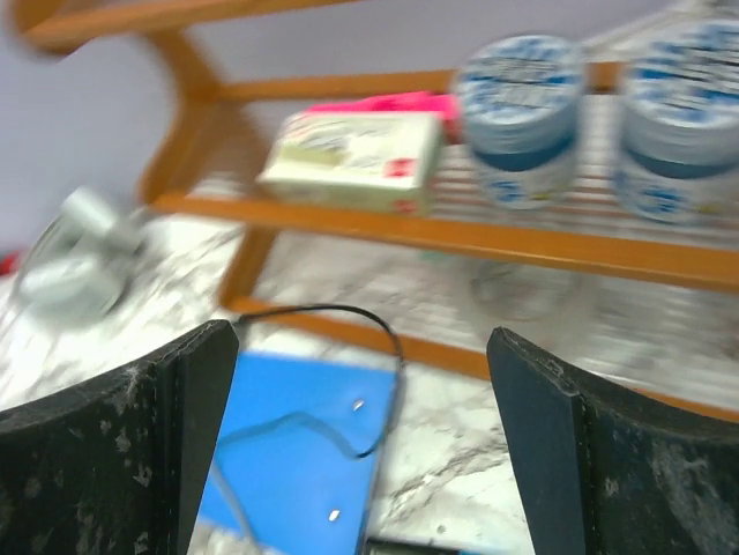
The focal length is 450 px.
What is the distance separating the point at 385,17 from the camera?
0.422 m

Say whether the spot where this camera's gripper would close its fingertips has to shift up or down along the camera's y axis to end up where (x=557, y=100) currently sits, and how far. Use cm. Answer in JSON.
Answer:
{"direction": "up", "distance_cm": 10.1}

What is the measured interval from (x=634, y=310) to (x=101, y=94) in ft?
1.897

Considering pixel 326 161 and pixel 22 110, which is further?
pixel 22 110

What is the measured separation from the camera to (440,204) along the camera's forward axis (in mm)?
280

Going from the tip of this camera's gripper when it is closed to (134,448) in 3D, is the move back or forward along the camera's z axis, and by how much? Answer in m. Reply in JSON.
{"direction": "back", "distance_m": 0.059}

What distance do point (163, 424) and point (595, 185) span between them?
24.1 centimetres

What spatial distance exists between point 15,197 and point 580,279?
71.9cm

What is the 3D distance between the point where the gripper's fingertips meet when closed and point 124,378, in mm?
70

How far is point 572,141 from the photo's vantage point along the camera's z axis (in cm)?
22.0

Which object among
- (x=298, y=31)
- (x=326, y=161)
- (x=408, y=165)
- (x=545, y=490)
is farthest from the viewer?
(x=298, y=31)

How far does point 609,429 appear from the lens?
7.1 centimetres

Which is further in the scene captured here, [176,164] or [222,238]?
[222,238]

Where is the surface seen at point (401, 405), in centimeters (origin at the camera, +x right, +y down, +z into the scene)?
(2.5, 11.0, 39.9)

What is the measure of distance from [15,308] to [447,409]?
0.669 meters

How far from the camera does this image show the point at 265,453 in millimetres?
408

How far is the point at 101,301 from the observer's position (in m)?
0.554

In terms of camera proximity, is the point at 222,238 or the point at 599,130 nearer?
the point at 599,130

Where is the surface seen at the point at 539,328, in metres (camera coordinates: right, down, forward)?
(0.120, 0.034, 0.324)

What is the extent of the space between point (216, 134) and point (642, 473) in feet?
1.422

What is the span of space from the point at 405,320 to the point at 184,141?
0.854 feet

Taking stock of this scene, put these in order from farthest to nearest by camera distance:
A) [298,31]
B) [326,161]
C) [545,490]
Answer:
[298,31] → [326,161] → [545,490]

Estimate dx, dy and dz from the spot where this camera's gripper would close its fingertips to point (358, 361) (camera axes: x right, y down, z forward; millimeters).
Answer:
(-8, 56, 279)

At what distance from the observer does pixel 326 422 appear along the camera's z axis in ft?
1.297

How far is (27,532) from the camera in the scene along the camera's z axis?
0.065 m

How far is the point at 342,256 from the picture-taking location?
1.610 ft

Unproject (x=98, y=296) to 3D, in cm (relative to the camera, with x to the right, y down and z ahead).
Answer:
(-33.4, 1.9, 54.6)
